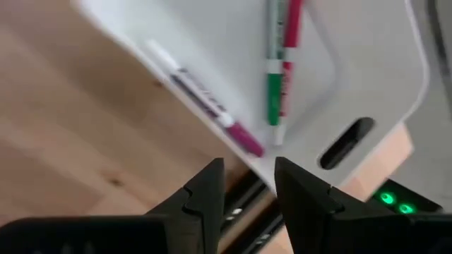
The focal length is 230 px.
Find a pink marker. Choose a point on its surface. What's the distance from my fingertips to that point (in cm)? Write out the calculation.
Where the fingertips would meet: pixel (252, 166), depth ≈ 10.9 cm
Pink marker: pixel (201, 95), depth ≈ 18.6 cm
Forward = object depth − fingertip depth = 18.6 − 10.9 = 7.7 cm
Right of the fingertips ≈ -3.4 cm
Down from the fingertips ≈ -4.4 cm
Straight-line distance = √(forward² + right² + down²) = √(7.7² + (-3.4)² + (-4.4)²) = 9.5 cm
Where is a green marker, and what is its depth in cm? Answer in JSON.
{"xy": [273, 52], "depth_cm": 19.1}
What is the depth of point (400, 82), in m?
0.183
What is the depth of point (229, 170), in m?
0.229
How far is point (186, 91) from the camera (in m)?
0.182
